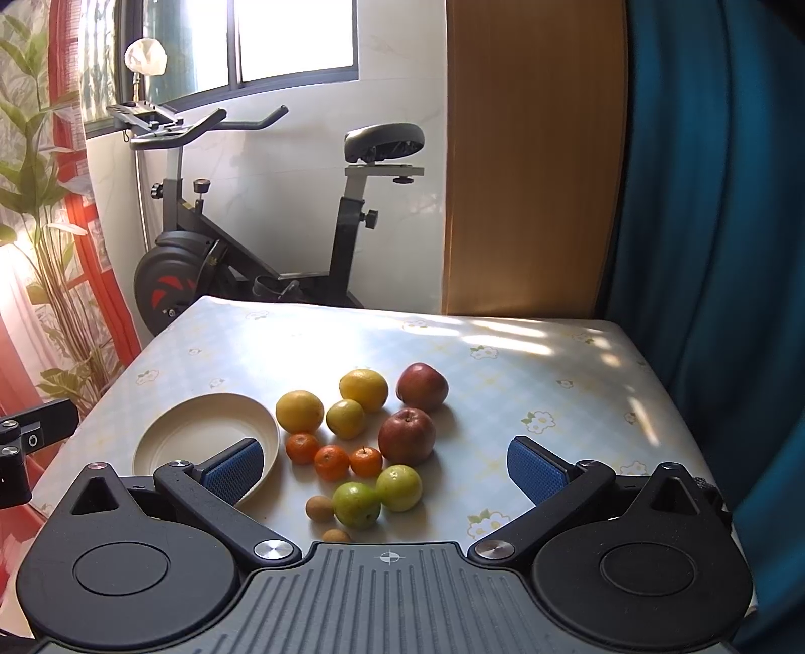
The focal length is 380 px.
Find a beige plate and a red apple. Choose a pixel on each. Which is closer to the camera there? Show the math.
Beige plate: at (199, 427), depth: about 45.8 cm
Red apple: at (406, 436), depth: about 39.6 cm
Compare the depths: 39.6 < 45.8
Closer: red apple
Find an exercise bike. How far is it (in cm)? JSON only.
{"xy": [194, 259], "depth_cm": 106.2}
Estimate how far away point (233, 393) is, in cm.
52.6
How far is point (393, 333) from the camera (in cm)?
64.6
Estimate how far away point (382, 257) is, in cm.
133.2
